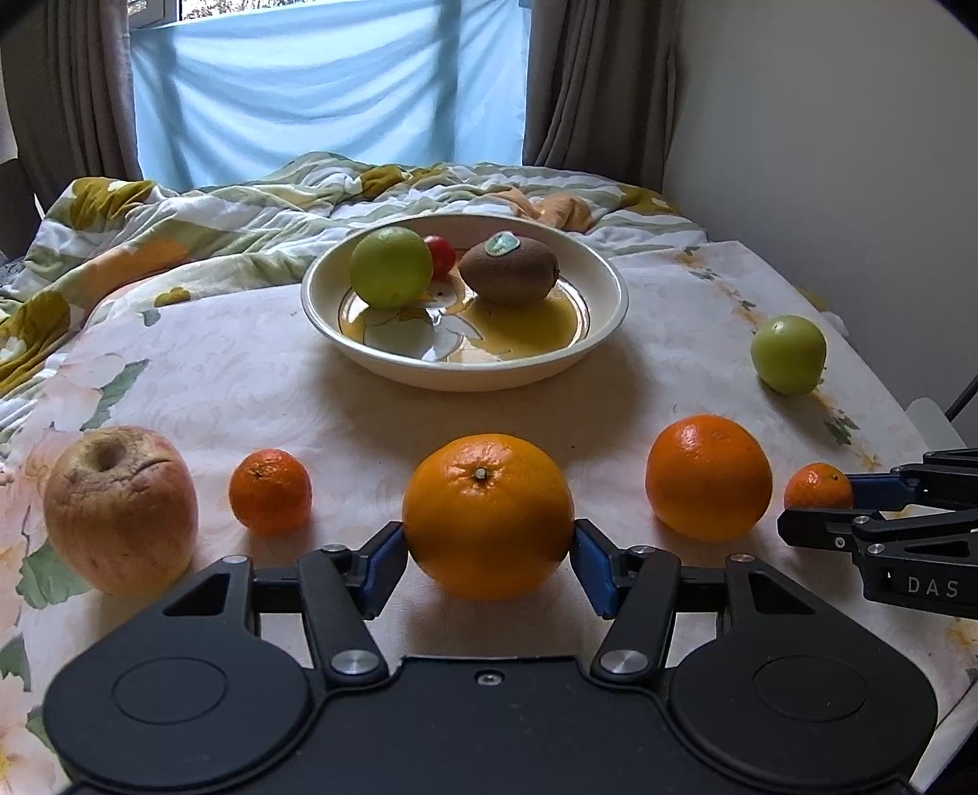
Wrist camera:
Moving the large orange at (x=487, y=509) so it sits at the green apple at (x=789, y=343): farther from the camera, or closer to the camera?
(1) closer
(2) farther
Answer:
(2) farther
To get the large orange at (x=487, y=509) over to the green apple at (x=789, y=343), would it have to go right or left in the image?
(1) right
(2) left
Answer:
(1) right
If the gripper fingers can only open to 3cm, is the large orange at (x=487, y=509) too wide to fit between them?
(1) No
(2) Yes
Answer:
(2) Yes
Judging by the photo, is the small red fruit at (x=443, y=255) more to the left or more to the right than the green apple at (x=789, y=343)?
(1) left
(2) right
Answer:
(1) left
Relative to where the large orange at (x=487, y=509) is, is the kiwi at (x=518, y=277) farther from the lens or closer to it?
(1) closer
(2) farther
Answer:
(2) farther
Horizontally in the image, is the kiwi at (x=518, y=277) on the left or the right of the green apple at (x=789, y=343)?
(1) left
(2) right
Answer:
(1) left
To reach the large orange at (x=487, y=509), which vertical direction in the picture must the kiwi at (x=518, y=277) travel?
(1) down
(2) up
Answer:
(1) down
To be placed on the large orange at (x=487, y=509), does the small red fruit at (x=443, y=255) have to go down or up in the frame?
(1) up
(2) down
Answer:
(2) down
